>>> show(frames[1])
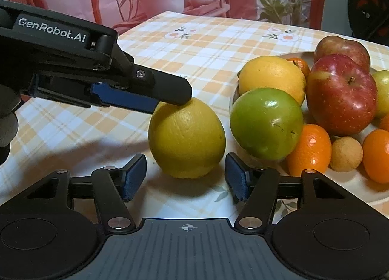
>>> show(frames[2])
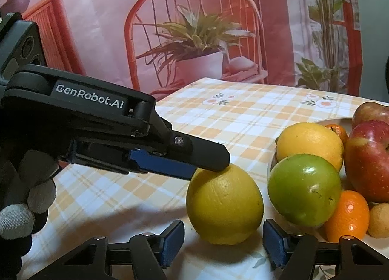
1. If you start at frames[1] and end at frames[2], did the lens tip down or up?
Up.
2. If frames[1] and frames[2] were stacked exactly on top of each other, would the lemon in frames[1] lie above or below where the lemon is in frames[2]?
Above.
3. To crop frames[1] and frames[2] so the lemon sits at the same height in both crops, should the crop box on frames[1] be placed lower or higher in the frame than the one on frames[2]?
Higher.
